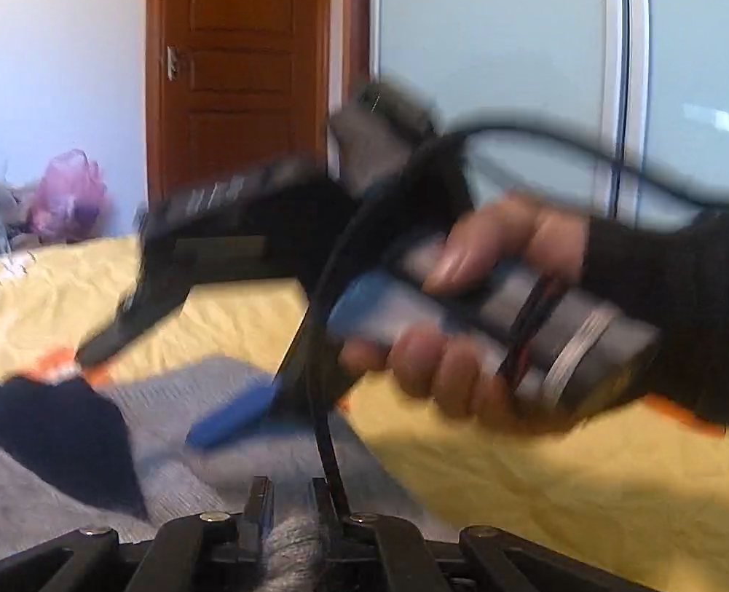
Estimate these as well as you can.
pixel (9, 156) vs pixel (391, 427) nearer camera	pixel (391, 427)
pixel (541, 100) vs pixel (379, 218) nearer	pixel (379, 218)
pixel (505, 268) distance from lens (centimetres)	18.9
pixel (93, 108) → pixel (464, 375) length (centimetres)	234.9
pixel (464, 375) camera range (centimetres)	18.8
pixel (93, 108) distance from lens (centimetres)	203.8
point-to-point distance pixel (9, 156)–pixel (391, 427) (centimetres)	224.2
